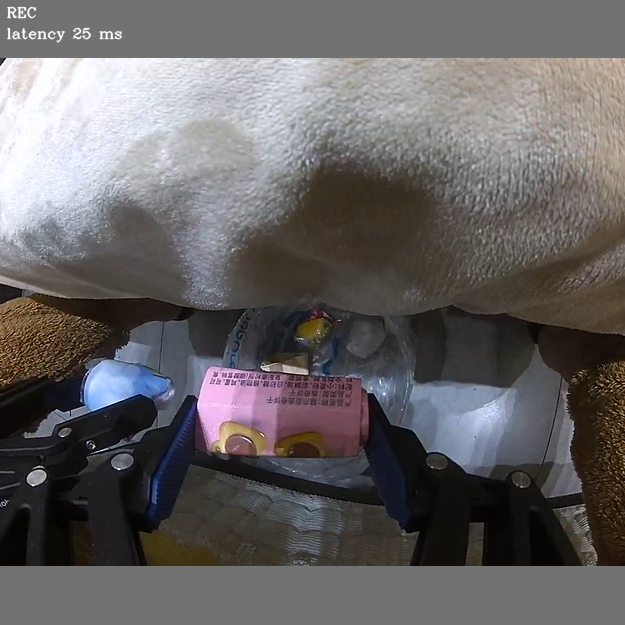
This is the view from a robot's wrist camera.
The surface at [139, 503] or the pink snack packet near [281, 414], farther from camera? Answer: The pink snack packet near [281, 414].
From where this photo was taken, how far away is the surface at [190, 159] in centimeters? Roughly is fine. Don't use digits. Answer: Seven centimetres.
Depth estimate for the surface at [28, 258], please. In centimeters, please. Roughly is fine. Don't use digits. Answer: Thirteen centimetres.
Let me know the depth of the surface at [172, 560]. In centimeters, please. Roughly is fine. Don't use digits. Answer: Twenty-one centimetres.
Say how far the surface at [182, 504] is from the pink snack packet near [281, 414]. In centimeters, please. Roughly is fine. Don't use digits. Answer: Thirty-three centimetres.
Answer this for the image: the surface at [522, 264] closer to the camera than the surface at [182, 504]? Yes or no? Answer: Yes.
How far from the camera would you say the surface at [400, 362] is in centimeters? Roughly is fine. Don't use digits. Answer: Thirty-six centimetres.
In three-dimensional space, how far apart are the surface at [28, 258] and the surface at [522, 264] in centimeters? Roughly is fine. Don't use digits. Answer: Twenty-four centimetres.
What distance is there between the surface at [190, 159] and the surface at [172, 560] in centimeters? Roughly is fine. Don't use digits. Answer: Thirty-three centimetres.
